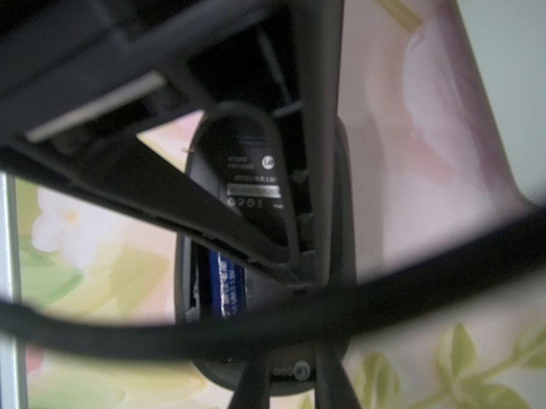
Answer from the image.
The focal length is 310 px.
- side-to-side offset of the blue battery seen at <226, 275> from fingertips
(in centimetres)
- About 2.2 cm to the left.
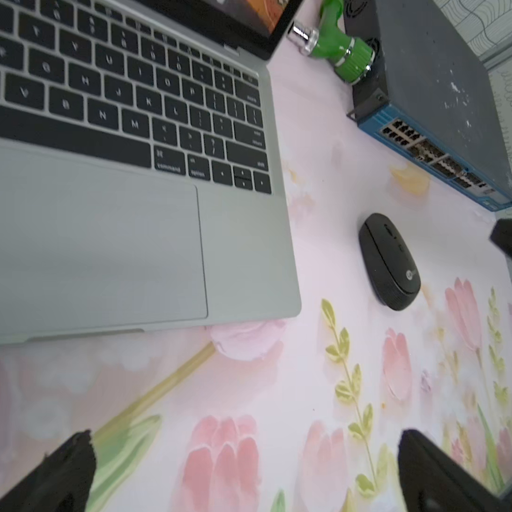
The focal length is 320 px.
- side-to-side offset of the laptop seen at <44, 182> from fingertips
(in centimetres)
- About 10.4 cm to the left.
